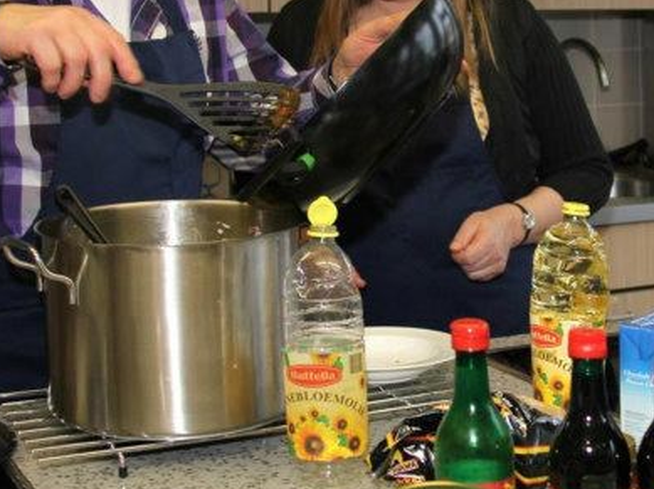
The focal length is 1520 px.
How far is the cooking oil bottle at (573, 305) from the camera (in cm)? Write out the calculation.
Endpoints: (572, 201), (560, 414)
Actual size ≈ 22.4 cm
Size in pixels = √((572 − 560)² + (414 − 201)²) = 213 px
Depth = focal length × actual size / size in pixels = 1520 × 22.4 / 213 = 159.8 cm
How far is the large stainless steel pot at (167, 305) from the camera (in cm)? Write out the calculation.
Endpoints: (1, 250), (295, 250)
Actual size ≈ 27.7 cm
Size in pixels = 295 − 1 = 294 px
Depth = focal length × actual size / size in pixels = 1520 × 27.7 / 294 = 143.2 cm
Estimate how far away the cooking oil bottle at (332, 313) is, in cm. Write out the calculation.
Endpoints: (317, 197), (329, 463)
Actual size ≈ 25.1 cm
Size in pixels = √((329 − 317)² + (463 − 197)²) = 266 px
Depth = focal length × actual size / size in pixels = 1520 × 25.1 / 266 = 143.4 cm
